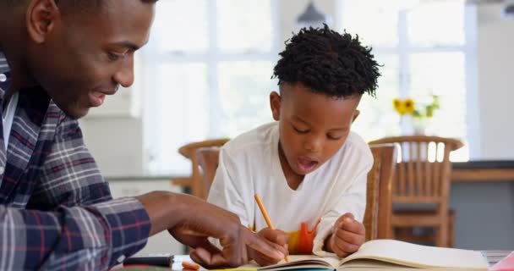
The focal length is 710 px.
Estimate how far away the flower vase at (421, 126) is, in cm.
425.8
